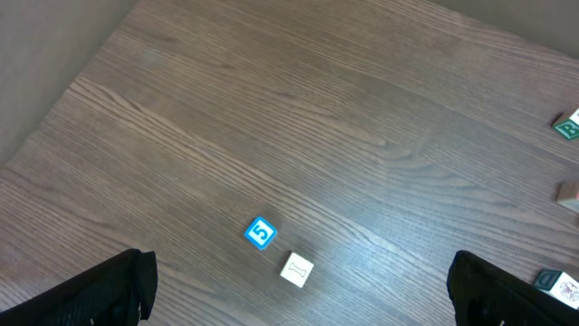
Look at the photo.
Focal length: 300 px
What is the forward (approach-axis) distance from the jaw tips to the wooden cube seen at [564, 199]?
About 0.245 metres

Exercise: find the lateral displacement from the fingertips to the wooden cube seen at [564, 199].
Right 0.351 metres

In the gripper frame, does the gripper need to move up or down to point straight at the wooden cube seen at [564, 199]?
Down

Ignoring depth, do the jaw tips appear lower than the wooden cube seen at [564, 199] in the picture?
Yes

